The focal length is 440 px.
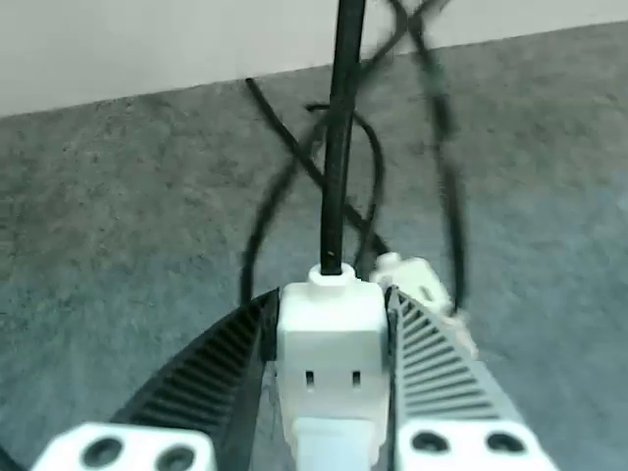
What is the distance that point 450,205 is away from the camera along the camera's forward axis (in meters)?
0.23

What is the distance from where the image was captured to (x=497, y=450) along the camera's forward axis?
0.240 feet

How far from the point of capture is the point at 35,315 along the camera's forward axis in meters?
0.22

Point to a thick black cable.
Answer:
(339, 129)

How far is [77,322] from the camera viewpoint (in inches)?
8.60

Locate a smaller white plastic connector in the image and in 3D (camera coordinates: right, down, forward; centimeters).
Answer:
[411, 278], at (4.4, 1.9, 19.7)

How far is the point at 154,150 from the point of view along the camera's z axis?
25.0 centimetres

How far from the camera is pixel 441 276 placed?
0.22 metres

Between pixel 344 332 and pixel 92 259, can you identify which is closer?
pixel 344 332

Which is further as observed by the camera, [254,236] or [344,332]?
[254,236]

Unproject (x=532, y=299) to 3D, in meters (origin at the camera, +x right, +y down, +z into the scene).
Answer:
(0.105, 0.031, 0.212)

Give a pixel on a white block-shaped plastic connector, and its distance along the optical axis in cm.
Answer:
(329, 343), 11.3 cm

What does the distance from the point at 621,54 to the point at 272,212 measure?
22.2 cm

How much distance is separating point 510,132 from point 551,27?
0.261 ft

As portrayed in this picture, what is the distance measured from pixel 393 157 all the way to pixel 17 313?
20.9 cm

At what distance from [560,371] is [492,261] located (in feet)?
0.19

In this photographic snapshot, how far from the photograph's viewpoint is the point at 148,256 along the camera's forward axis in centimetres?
22.9

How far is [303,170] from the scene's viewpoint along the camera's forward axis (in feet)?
0.79

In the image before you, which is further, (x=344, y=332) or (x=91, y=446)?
(x=344, y=332)

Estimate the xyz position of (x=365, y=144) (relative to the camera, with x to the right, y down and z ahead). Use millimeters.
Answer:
(29, -50, 246)
